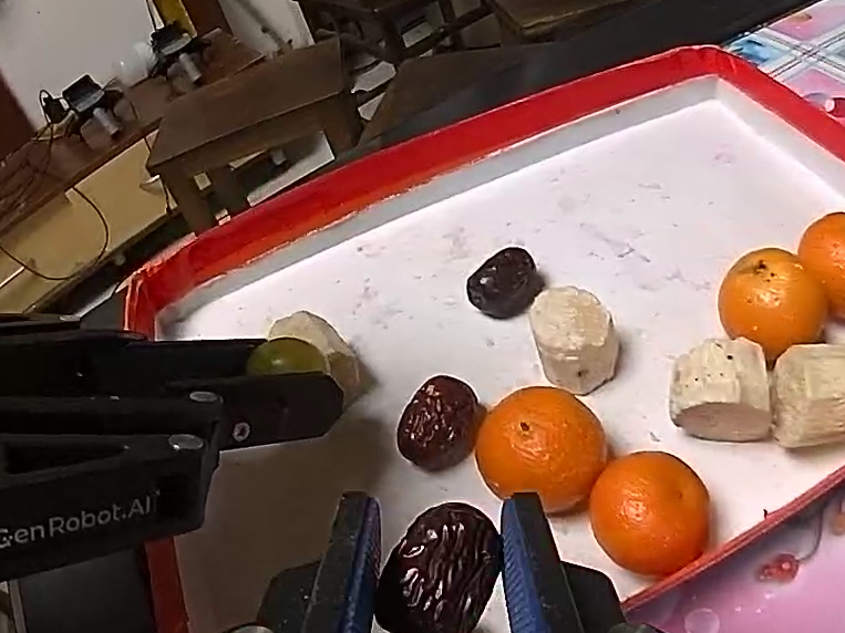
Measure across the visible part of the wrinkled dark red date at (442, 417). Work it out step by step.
Actual size ≈ 3.0 cm
Edge pixels: (418, 467), (462, 380)
Size in pixels = √((462 − 418)² + (467 − 380)²) = 97 px
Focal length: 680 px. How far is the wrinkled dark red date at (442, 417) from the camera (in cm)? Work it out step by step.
Depth = focal length × actual size ÷ size in pixels = 680 × 3.0 ÷ 97 = 21.0 cm
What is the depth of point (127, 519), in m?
0.11
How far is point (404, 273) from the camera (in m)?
0.28
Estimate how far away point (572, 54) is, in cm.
37.4
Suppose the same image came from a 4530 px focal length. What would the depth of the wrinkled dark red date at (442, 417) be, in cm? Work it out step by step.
Depth = focal length × actual size ÷ size in pixels = 4530 × 3.0 ÷ 97 = 140.1 cm
